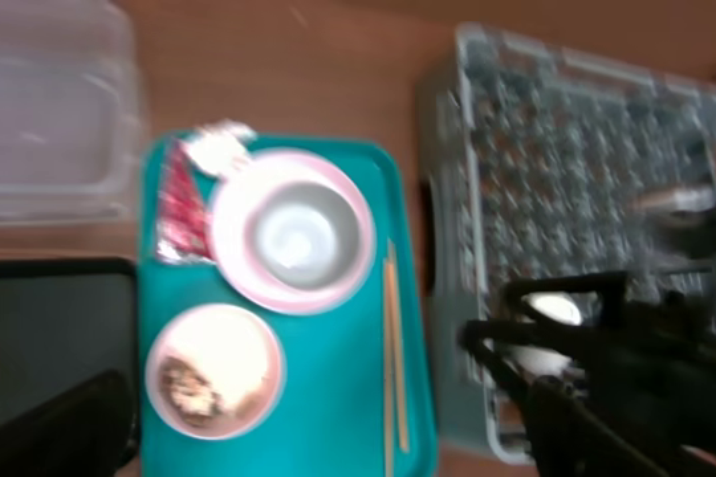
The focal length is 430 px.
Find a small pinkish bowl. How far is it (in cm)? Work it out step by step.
Pixel: (202, 326)
Edge pixels: (145, 371), (284, 371)
Size in pixels = 284 - 145 = 139 px
Physical size: about 12.7 cm
Distance = focal length * physical size / size in pixels = 430 * 12.7 / 139 = 39.3 cm
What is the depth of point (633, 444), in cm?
6.5
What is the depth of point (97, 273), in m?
0.42
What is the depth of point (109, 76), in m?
0.47
